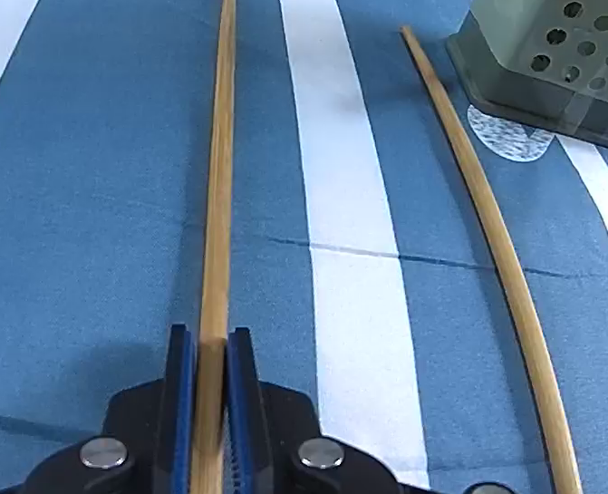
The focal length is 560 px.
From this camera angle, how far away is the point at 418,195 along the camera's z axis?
0.603 feet

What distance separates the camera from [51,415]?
0.108 meters

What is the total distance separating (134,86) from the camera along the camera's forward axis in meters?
0.176

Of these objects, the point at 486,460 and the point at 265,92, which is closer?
the point at 486,460

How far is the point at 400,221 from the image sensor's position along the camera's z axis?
0.174 m

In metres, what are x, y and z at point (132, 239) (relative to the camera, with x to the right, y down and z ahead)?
(-0.045, -0.002, 0.141)

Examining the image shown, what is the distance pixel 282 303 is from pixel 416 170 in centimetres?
7.7

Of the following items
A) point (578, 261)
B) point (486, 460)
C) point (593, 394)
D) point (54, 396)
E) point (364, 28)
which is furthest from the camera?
point (364, 28)

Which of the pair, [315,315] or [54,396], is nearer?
[54,396]

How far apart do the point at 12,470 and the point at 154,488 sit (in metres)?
0.049

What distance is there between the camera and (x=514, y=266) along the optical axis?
0.565ft

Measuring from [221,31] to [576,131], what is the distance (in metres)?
0.172

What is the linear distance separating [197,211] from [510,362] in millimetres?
102

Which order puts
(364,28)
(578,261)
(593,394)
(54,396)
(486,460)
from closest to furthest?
(54,396) → (486,460) → (593,394) → (578,261) → (364,28)

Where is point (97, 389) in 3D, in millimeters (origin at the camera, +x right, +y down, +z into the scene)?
(-45, 32, 115)

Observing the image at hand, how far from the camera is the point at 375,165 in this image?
0.611 feet

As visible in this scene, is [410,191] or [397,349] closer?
[397,349]

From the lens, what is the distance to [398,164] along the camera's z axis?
7.50 inches

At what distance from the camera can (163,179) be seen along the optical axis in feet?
0.513

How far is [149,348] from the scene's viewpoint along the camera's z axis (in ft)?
0.412

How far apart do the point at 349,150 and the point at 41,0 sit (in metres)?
0.138

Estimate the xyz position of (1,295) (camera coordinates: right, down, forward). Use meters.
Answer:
(-0.072, 0.013, 0.120)

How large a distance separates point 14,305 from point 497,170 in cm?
17.4
